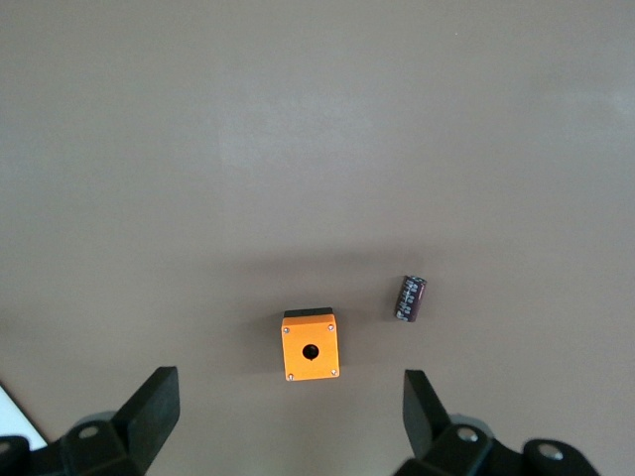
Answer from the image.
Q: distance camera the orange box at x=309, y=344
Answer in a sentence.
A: In this image, the depth of the orange box at x=309, y=344 is roughly 51.6cm.
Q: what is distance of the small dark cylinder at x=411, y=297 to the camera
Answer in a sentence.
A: The small dark cylinder at x=411, y=297 is at a depth of 54.1cm.
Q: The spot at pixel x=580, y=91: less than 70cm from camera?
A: Yes
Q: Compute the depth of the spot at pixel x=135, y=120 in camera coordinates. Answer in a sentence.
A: The spot at pixel x=135, y=120 is at a depth of 51.4cm.
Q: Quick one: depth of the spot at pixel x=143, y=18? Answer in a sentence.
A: From where the picture was taken, the spot at pixel x=143, y=18 is about 49.5cm away.
